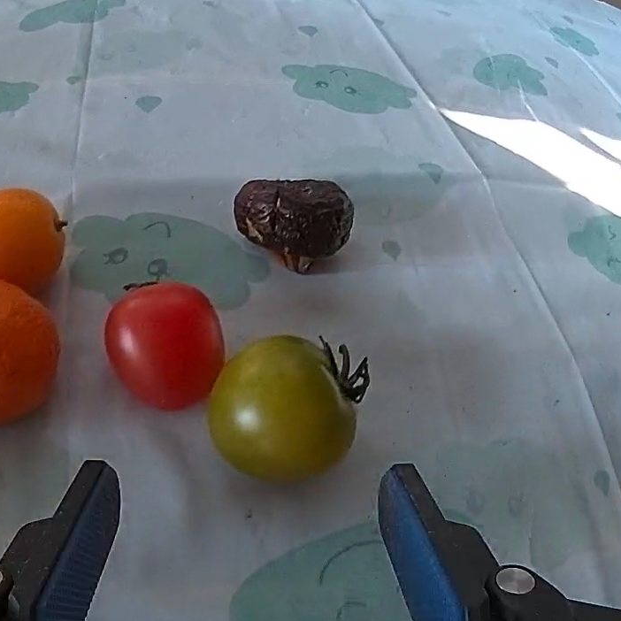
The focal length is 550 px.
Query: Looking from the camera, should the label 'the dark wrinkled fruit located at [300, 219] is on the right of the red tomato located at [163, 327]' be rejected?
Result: no
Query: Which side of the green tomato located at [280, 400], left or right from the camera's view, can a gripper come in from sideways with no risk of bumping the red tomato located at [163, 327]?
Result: right
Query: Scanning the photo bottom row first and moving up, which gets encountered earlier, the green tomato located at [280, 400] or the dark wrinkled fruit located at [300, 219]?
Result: the green tomato
